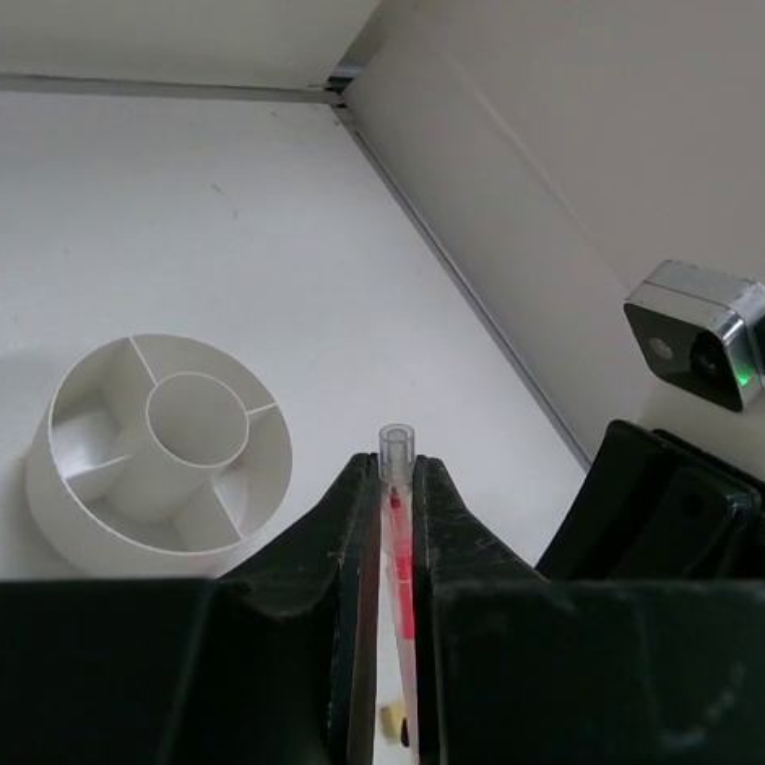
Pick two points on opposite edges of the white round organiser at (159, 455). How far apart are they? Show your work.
True size: about 15.1 cm
Edges: (30, 455), (291, 455)
Size in the image = 291 - 30 = 261 px
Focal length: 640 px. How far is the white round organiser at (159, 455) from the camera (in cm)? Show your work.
Distance from the camera = focal length * true size / size in the image = 640 * 15.1 / 261 = 37.0 cm
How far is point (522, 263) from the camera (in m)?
0.85
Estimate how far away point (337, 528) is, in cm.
9.7
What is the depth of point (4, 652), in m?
0.03
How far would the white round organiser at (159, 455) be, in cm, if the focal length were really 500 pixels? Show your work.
Distance from the camera = focal length * true size / size in the image = 500 * 15.1 / 261 = 28.9 cm
